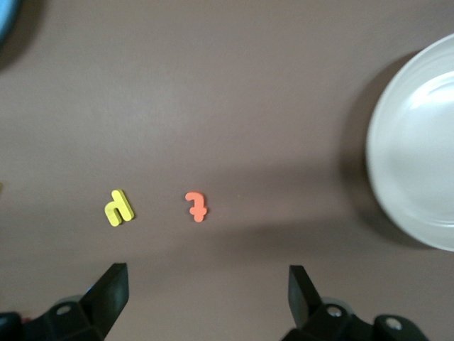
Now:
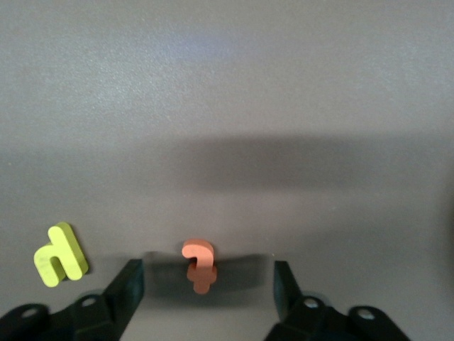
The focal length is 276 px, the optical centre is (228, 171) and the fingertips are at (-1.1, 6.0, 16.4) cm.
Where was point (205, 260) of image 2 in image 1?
[199, 201]
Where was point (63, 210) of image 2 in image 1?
[118, 182]
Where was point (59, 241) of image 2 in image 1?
[118, 199]
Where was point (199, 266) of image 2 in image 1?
[196, 205]
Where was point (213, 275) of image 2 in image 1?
[205, 210]
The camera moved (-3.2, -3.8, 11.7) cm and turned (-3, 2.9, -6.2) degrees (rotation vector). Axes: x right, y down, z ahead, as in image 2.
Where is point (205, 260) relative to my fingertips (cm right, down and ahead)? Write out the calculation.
In image 1: (199, 201)
Lens distortion: small
With the camera's turn undone = (199, 201) rotated by (3, -2.9, 6.2) degrees = (183, 183)
Parallax in y = 183 - 260 = -77 px
Pixels from centre = 183 - 171 = 12 px
Depth = (focal length * move down - pixels from centre * move ahead) / parallax = (276 * (-3.8) - 12 * 11.7) / (-77) = (-1048.8 - 140.4) / (-77) = -1189.2 / (-77) = 15.4 cm
Right of the camera = (x - centre x) * depth / focal length = (205 - 228) * 15.4 / 276 = -1.3 cm
Down from the camera = (y - centre y) * depth / focal length = (260 - 171) * 15.4 / 276 = 5.0 cm
From the fingertips = (right, down, depth) - fingertips = (-1.3, 5.0, 15.4) - (-1.1, 6.0, 16.4) = (-0.2, -1.0, -1.0) cm
Would closing now pinch that exact spot? maybe
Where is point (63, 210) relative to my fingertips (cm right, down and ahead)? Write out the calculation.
In image 1: (118, 182)
Lens distortion: small
With the camera's turn undone = (118, 182) rotated by (3, -2.9, 6.2) degrees = (102, 155)
Parallax in y = 155 - 210 = -55 px
Pixels from centre = 155 - 171 = -16 px
Depth = (focal length * move down - pixels from centre * move ahead) / parallax = (276 * (-3.8) - (-16) * 11.7) / (-55) = (-1048.8 - (-187.2)) / (-55) = -861.6 / (-55) = 15.7 cm
Right of the camera = (x - centre x) * depth / focal length = (63 - 228) * 15.7 / 276 = -9.4 cm
Down from the camera = (y - centre y) * depth / focal length = (210 - 171) * 15.7 / 276 = 2.2 cm
From the fingertips = (right, down, depth) - fingertips = (-9.4, 2.2, 15.7) - (-1.1, 6.0, 16.4) = (-8.3, -3.8, -0.7) cm
Would closing now pinch that exact spot? no
